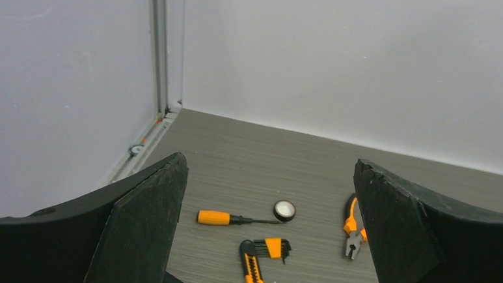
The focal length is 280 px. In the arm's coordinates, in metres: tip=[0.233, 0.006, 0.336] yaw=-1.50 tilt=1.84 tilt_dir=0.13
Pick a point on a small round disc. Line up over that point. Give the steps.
Small round disc: at (284, 207)
Where the gripper would land: below the picture
Gap right in the picture ≈ 0.082 m
Gap up in the picture ≈ 0.246 m
Picture right, in the arm's axes = (cos(yaw), sin(yaw)) = (cos(-1.50), sin(-1.50)) = (0.071, -0.997)
Picture up, in the arm's axes = (-sin(yaw), cos(yaw)) = (0.997, 0.071)
Move = gap right × picture right + gap up × picture up = 0.082 × (0.071, -0.997) + 0.246 × (0.997, 0.071) = (0.251, -0.064) m
New position = tip + move = (0.233, 0.006) + (0.251, -0.064) = (0.484, -0.058) m
Distance to move = √(0.251² + (-0.064)²) = 0.259 m
Lined up before moving (within 0.02 m)? 0.259 ≥ 0.02, so no
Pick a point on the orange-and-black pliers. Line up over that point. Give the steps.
Orange-and-black pliers: at (357, 235)
Where the gripper would land: below the picture
Gap right in the picture ≈ 0.217 m
Gap up in the picture ≈ 0.204 m
Picture right, in the arm's axes = (cos(yaw), sin(yaw)) = (cos(-1.50), sin(-1.50)) = (0.071, -0.997)
Picture up, in the arm's axes = (-sin(yaw), cos(yaw)) = (0.997, 0.071)
Move = gap right × picture right + gap up × picture up = 0.217 × (0.071, -0.997) + 0.204 × (0.997, 0.071) = (0.219, -0.202) m
New position = tip + move = (0.233, 0.006) + (0.219, -0.202) = (0.452, -0.196) m
Distance to move = √(0.219² + (-0.202)²) = 0.298 m
Lined up before moving (within 0.02 m)? 0.298 ≥ 0.02, so no
